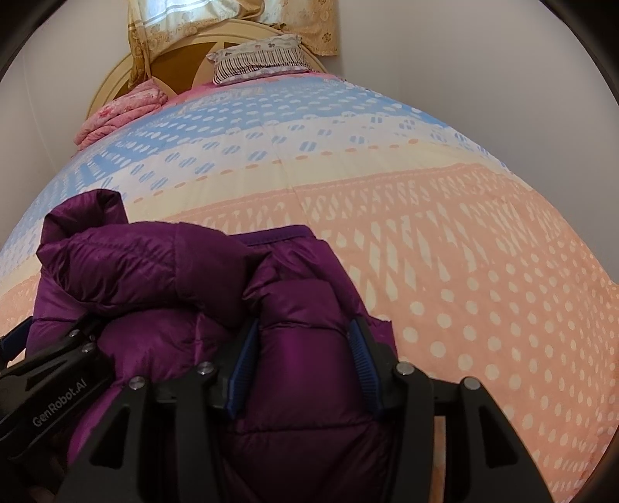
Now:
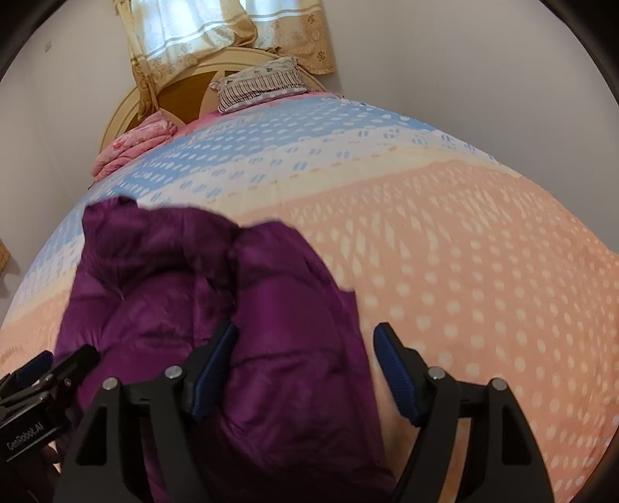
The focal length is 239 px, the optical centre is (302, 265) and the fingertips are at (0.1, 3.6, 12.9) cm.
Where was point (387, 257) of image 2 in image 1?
[425, 277]
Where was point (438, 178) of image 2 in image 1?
[465, 182]
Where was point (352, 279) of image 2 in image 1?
[386, 302]
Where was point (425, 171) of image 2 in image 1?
[450, 172]
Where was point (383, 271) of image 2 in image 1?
[422, 295]
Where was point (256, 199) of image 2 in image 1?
[256, 180]
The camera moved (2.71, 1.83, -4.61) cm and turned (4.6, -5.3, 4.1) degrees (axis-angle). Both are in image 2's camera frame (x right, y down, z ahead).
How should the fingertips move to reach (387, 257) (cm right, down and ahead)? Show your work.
Same point in image 1: (425, 277)
Lens distortion: too large to triangulate
Depth ≈ 17.9 cm
Right of the camera ≈ 6.7 cm
Down from the camera ≈ -0.6 cm
Offset = (right, down, depth) − fingertips = (6.7, -0.6, 17.9) − (0.1, 3.6, 12.9) = (6.6, -4.2, 5.0) cm
Is that point where the fingertips would close? no
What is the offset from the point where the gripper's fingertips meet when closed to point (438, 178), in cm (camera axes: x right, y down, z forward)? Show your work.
Same point in image 1: (465, 182)
Lens distortion: too large to triangulate
Depth ≈ 24.9 cm
Right of the camera ≈ 17.1 cm
Down from the camera ≈ -10.9 cm
Offset = (right, down, depth) − fingertips = (17.1, -10.9, 24.9) − (0.1, 3.6, 12.9) = (17.0, -14.5, 12.0) cm
Is that point where the fingertips would close? no
